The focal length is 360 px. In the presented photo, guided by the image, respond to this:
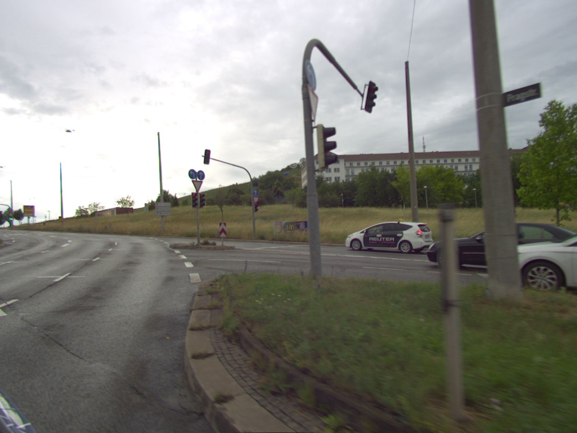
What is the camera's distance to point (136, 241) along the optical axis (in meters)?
39.3

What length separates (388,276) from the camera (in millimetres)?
10227

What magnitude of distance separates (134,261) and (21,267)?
4.33m

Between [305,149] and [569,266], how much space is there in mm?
5237

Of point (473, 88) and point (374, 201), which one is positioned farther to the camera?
point (374, 201)

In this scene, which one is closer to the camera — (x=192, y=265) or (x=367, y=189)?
(x=192, y=265)

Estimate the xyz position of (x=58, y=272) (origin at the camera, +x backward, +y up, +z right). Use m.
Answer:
(-12.36, -1.91, -8.04)

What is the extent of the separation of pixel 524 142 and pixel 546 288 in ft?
66.1

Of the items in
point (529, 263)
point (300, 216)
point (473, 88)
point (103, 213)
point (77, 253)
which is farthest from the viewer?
point (103, 213)

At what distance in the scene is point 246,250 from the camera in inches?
936

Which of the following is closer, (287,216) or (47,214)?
(287,216)

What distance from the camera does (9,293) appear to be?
8.57 m

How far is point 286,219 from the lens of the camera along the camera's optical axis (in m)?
54.6

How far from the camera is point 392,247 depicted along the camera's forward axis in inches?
727

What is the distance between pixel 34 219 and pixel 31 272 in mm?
77873

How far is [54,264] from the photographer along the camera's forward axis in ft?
50.1

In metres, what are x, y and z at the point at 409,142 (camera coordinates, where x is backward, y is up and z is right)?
(-21.79, 4.34, 7.29)

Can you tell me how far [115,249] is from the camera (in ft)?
79.9

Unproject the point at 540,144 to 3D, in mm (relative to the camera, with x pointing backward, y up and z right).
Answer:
(-21164, 4025, 14560)

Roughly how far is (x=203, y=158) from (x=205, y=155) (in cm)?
26

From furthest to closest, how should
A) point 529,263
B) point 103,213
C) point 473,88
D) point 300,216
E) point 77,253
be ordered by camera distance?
point 103,213 > point 300,216 > point 77,253 > point 529,263 > point 473,88

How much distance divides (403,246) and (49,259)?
1766 cm

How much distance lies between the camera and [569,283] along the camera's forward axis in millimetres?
6578
